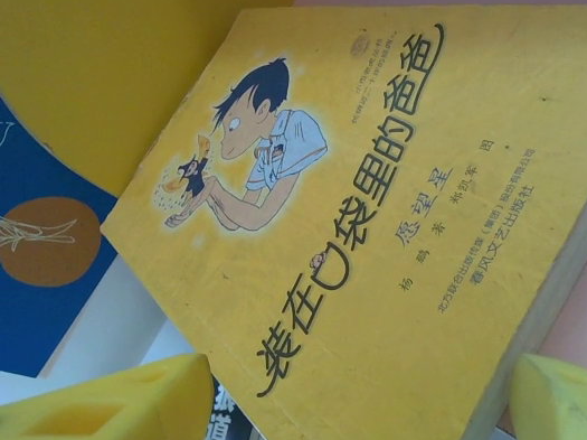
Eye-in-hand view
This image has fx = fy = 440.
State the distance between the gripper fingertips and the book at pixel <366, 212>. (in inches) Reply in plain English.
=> About 2.1 inches.
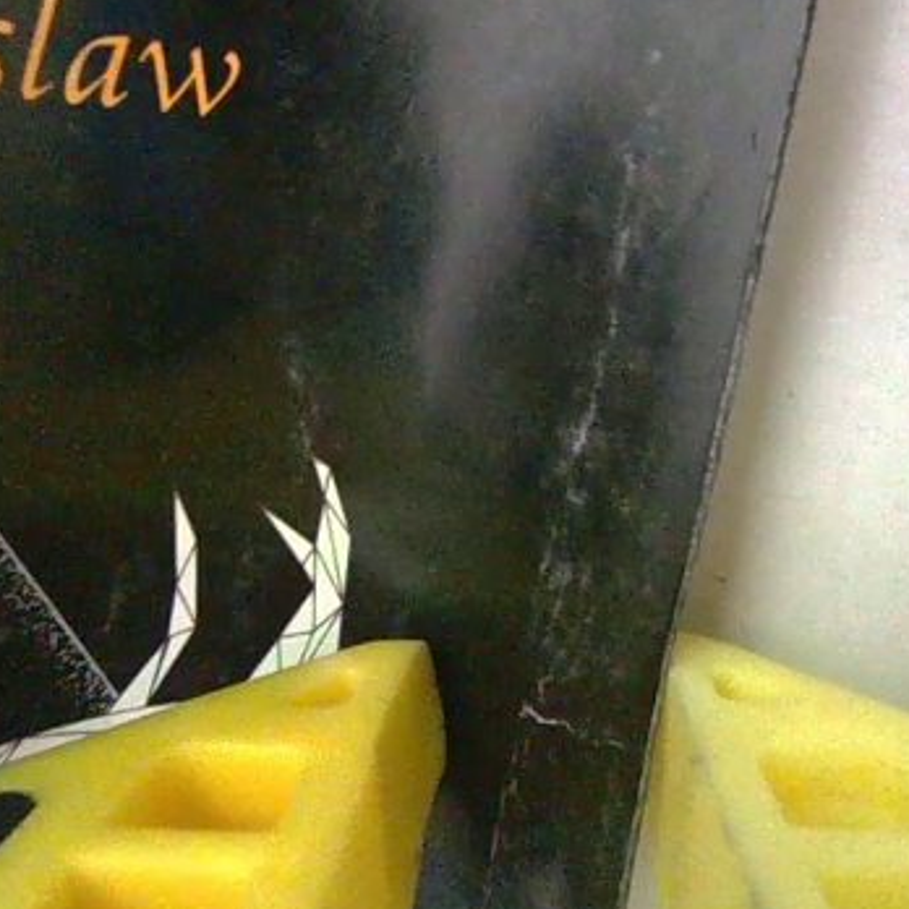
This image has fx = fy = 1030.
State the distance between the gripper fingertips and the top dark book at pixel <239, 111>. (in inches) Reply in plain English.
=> About 2.3 inches.
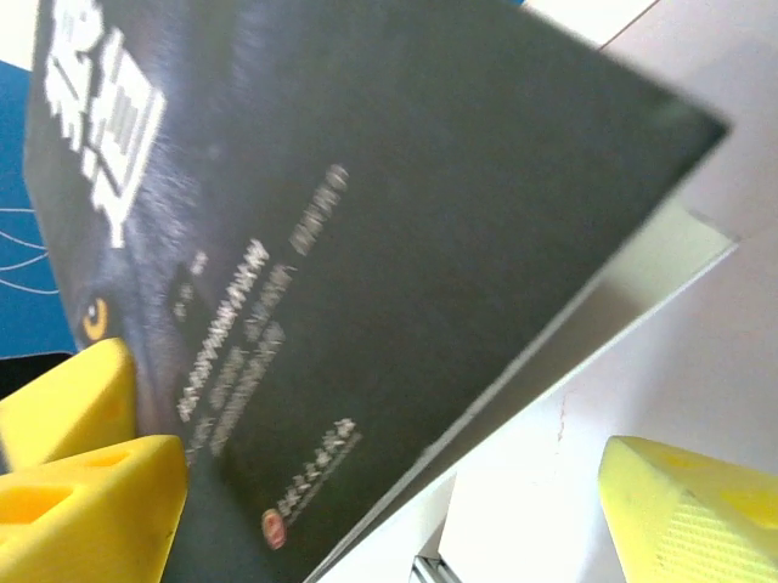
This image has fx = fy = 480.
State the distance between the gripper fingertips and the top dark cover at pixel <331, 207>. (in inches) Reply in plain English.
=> About 2.1 inches.
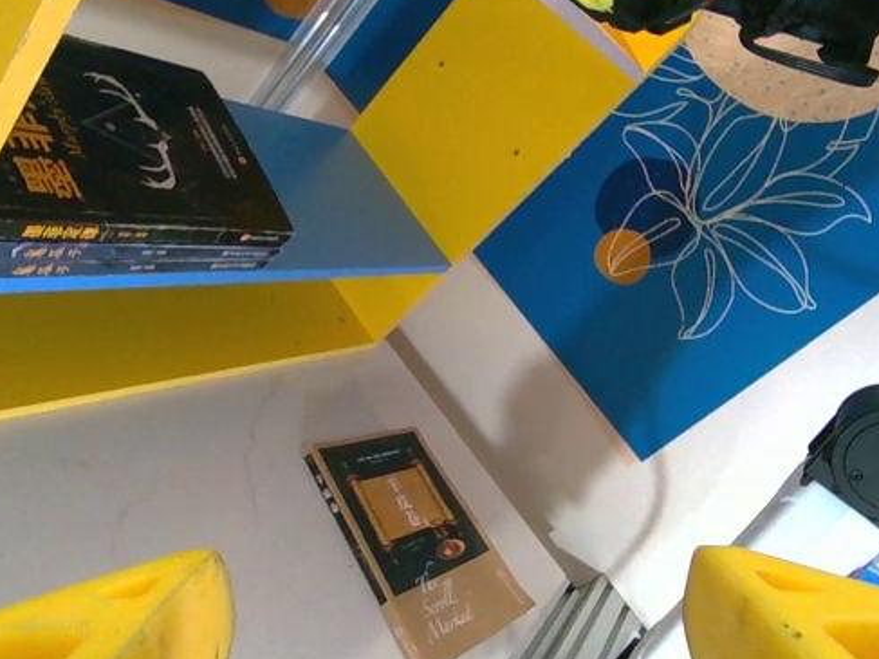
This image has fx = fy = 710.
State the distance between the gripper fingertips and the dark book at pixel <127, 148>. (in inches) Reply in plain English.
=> About 15.1 inches.
